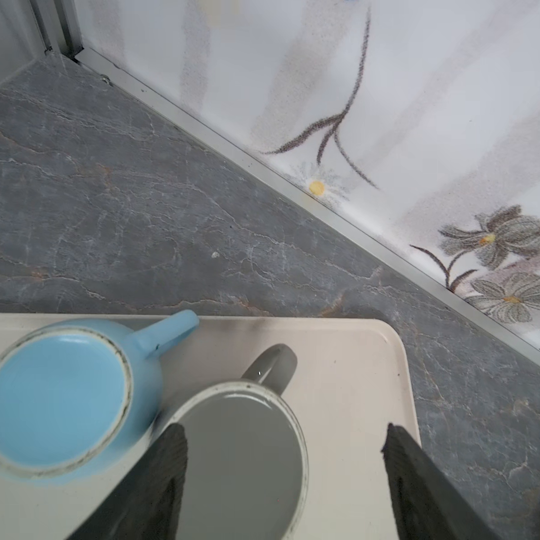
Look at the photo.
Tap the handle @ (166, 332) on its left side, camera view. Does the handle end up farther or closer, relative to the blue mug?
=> farther
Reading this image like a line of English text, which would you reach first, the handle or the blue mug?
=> the blue mug
